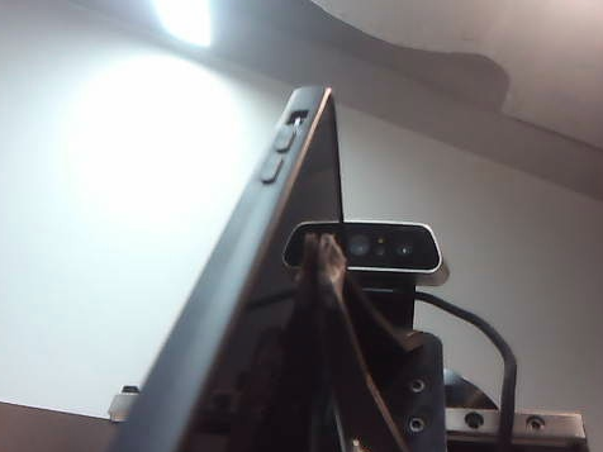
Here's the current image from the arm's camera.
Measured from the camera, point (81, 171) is 91.3in away.
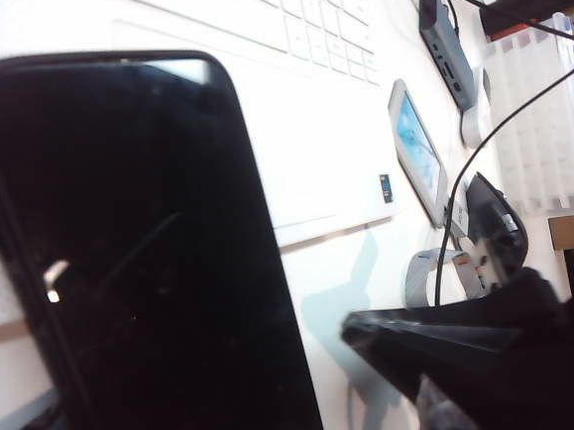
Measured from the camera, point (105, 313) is 3.8in away.
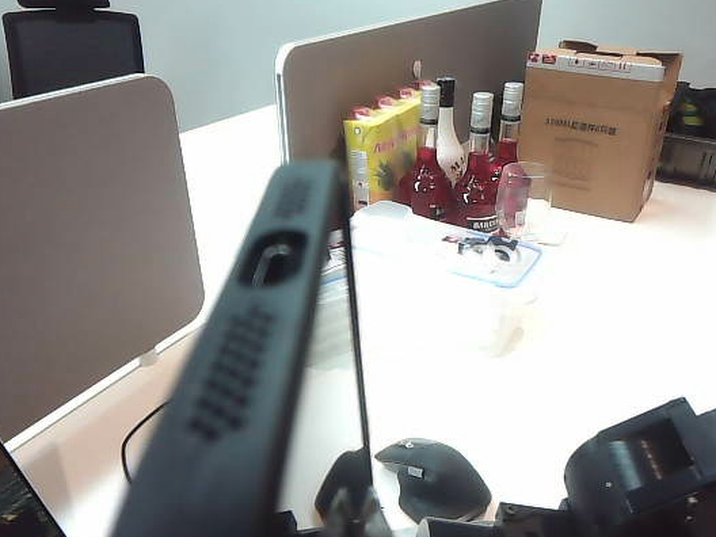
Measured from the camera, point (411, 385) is 29.9in away.
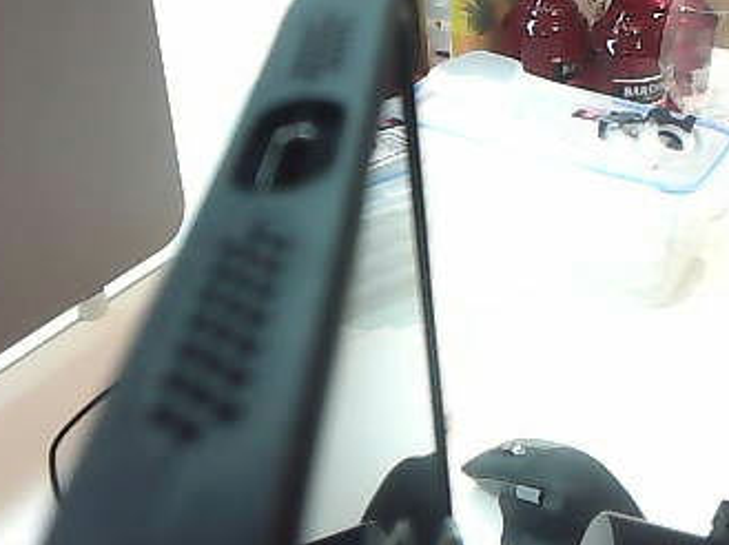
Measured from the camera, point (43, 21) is 27.3in away.
